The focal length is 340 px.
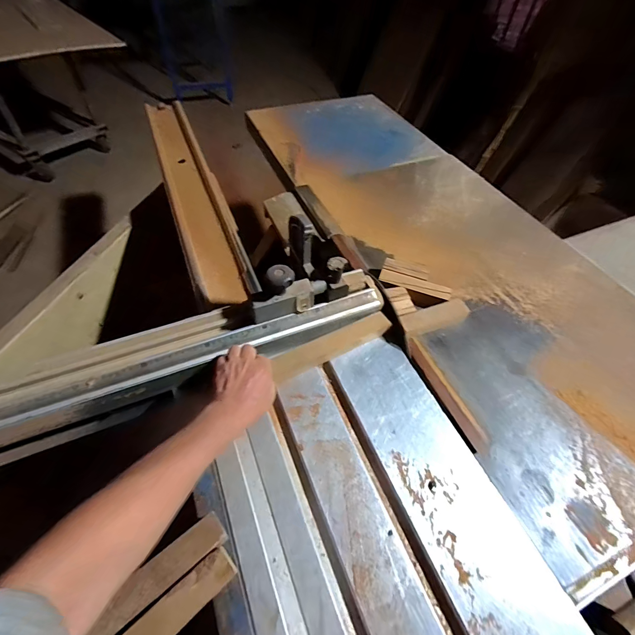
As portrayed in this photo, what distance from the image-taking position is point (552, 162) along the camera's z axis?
1990mm

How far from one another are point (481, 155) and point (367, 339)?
6.861 ft

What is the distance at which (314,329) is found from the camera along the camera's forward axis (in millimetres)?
622

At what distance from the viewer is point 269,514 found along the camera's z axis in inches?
18.71

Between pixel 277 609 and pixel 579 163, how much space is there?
220.8 cm

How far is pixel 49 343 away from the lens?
1.047m

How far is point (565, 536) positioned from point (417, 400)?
0.260 metres

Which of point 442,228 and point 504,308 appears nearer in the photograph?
point 504,308

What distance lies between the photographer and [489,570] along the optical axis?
1.450ft

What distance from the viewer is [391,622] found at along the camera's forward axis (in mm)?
410

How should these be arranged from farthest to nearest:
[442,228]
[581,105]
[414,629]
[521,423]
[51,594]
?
[581,105] > [442,228] > [521,423] > [414,629] > [51,594]

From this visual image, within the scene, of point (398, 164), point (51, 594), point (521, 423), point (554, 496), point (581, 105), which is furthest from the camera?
point (581, 105)

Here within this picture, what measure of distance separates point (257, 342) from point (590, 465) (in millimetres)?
561

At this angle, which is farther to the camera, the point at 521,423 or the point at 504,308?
the point at 504,308

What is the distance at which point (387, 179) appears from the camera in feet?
3.334

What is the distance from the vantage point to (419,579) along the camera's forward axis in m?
0.437

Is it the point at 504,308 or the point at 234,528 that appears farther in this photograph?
the point at 504,308

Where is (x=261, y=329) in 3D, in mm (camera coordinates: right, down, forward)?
(-98, 21, 594)

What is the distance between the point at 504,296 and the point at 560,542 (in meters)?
0.450

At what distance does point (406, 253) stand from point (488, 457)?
47.1 cm

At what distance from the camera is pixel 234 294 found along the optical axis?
2.795 feet

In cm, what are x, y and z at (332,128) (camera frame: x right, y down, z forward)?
(5.2, -67.4, 121.4)

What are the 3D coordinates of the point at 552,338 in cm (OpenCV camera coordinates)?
(46.4, 4.1, 67.0)
